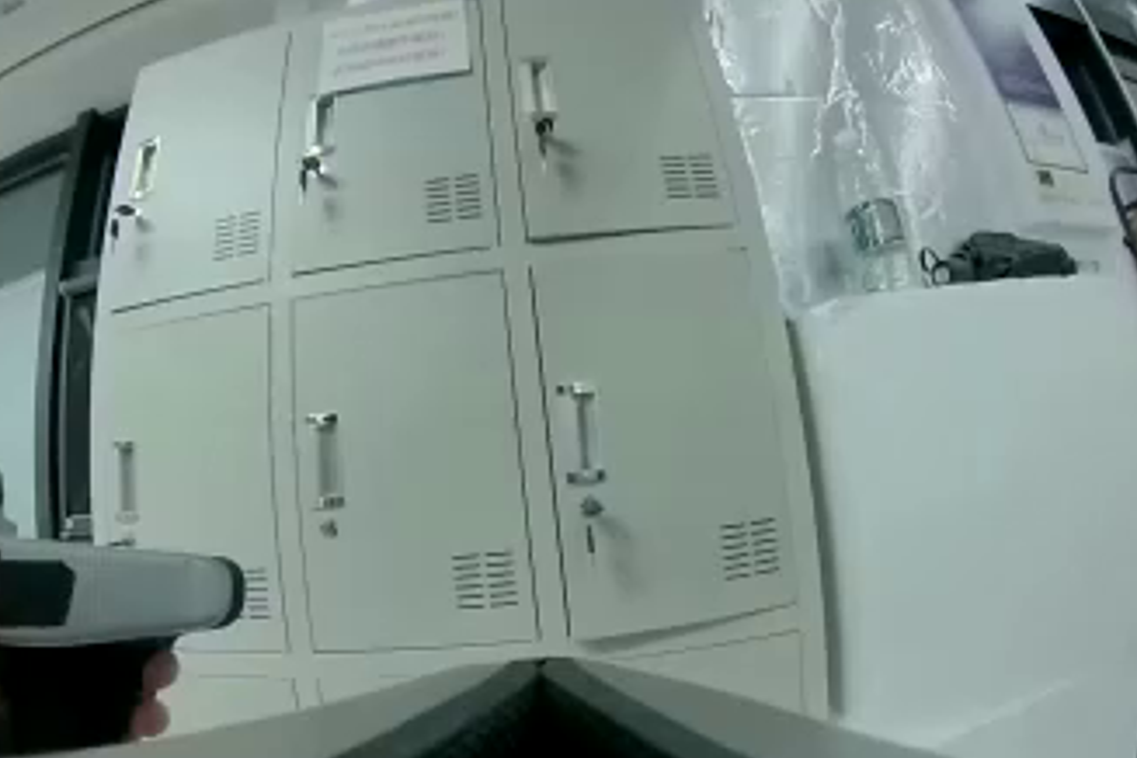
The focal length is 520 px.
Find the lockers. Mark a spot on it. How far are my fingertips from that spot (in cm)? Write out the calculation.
Where the fingertips would meet: at (526, 663), depth ≈ 10.7 cm
Lockers: at (422, 342), depth ≈ 58.1 cm
Ahead = object depth - fingertip depth = 58.1 - 10.7 = 47.4 cm
Right of the fingertips ≈ -14.8 cm
Down from the fingertips ≈ -13.7 cm
Straight-line distance = √(ahead² + right² + down²) = √(47.4² + (-14.8)² + (-13.7)²) = 51.5 cm
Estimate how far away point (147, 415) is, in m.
0.572
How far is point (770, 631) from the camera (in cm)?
54.4
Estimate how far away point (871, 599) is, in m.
0.495
